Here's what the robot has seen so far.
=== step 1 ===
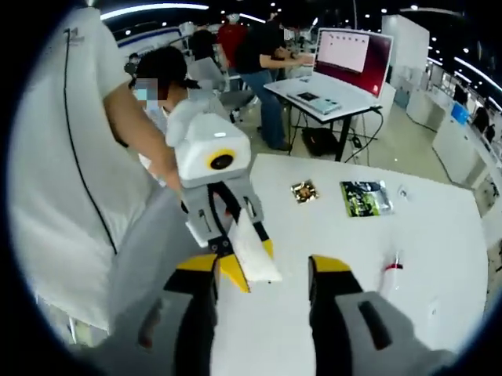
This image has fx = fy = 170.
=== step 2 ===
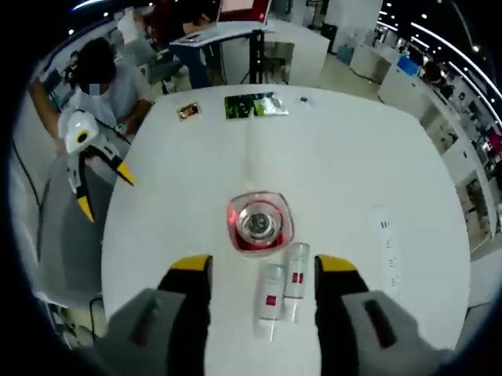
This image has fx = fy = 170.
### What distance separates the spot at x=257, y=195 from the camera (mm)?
286

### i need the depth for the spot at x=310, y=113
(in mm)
411

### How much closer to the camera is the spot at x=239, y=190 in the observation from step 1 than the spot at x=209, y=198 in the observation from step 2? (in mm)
92

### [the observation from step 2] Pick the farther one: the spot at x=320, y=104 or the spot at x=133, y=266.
spot at x=320, y=104

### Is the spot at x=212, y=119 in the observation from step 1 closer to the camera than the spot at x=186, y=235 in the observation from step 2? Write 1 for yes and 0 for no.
1

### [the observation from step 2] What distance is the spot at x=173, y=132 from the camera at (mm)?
360

